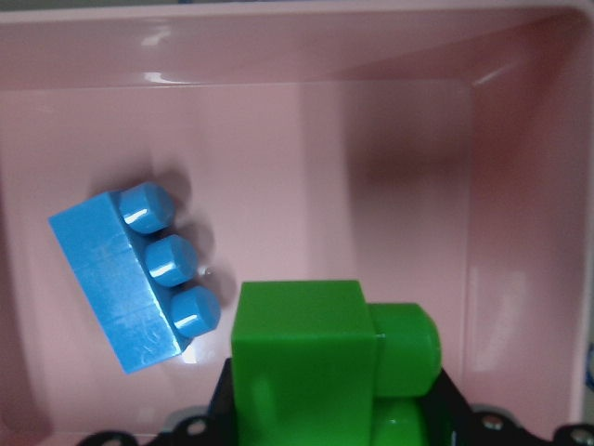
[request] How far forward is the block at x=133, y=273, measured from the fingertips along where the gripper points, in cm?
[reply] Estimated 7.7 cm.
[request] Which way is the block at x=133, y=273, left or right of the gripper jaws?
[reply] Looks like left.
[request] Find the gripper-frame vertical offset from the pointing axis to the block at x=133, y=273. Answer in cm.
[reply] Move the gripper 2.2 cm up.
